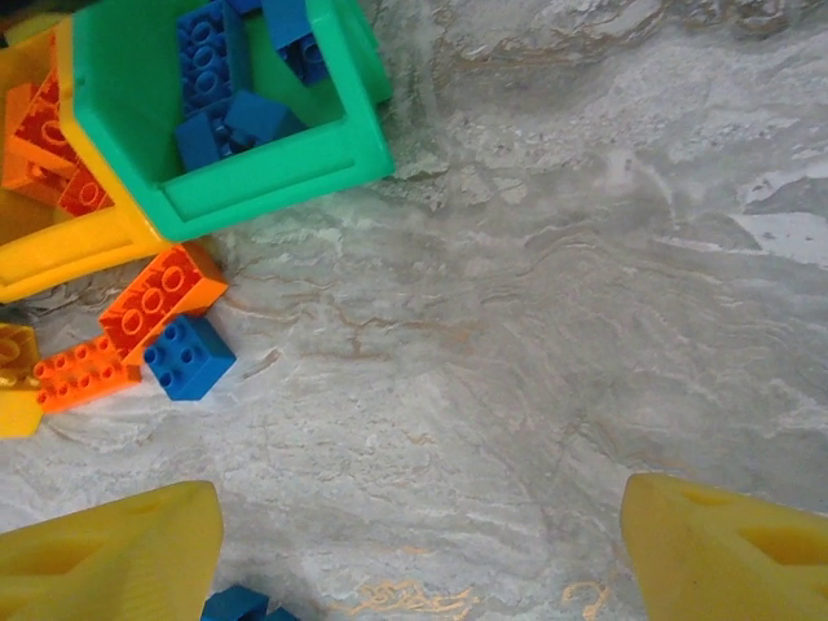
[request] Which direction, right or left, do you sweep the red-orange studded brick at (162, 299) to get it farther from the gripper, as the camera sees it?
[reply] Left
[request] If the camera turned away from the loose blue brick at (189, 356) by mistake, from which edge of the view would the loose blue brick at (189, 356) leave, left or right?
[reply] Left
